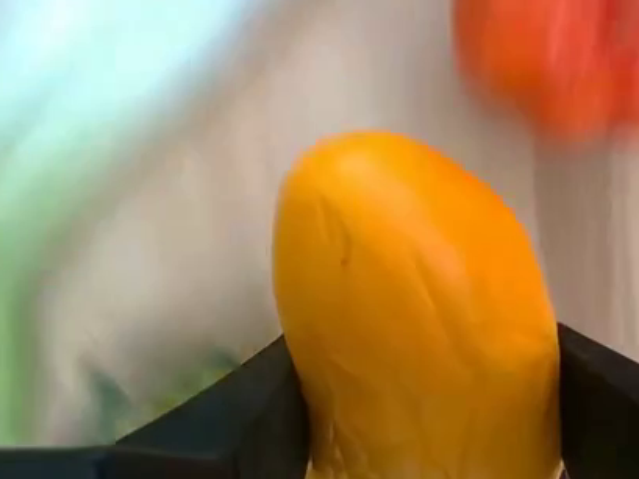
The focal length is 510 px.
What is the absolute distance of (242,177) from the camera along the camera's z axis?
7.91 inches

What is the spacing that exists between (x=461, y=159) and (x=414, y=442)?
12.4 cm

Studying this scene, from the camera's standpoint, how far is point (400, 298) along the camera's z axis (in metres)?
0.075

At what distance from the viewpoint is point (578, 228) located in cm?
17.6

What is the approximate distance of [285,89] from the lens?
0.190 metres

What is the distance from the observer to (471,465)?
80 mm

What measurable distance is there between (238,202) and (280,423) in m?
0.137

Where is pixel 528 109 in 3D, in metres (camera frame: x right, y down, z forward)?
(0.057, -0.035, 0.131)

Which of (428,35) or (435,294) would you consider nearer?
(435,294)

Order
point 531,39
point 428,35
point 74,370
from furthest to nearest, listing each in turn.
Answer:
1. point 74,370
2. point 428,35
3. point 531,39

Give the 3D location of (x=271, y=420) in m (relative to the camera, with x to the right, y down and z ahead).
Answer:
(-0.007, 0.026, 0.072)

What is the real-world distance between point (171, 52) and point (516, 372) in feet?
0.485

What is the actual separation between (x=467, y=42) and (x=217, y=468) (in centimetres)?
12.0

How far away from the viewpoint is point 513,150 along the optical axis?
176 mm

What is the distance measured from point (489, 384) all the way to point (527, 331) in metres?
0.011

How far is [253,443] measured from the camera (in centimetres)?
6.6

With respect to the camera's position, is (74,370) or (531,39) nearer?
(531,39)

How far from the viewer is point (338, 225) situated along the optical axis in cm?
7.7

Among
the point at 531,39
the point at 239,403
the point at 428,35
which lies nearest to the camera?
the point at 239,403

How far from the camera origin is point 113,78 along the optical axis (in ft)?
0.582

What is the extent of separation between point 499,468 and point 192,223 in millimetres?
159

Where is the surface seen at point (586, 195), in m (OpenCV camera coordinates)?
(0.097, -0.016, 0.173)

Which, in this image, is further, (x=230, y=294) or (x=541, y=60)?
(x=230, y=294)
